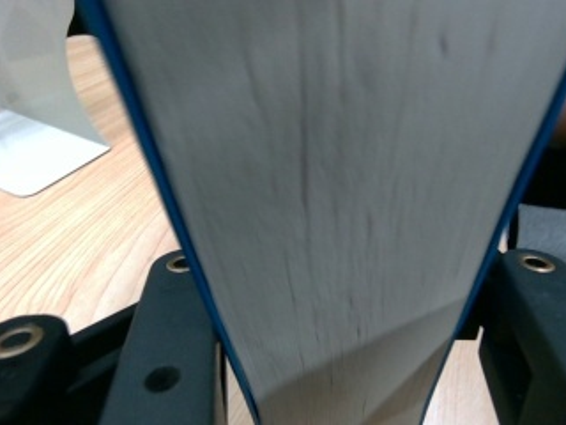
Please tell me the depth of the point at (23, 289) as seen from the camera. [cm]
about 23.2 centimeters
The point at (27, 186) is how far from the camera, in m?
about 0.302 meters
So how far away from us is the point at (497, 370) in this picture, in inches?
about 2.9 inches
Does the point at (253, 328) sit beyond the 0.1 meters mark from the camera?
nope
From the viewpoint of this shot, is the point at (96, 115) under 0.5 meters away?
yep
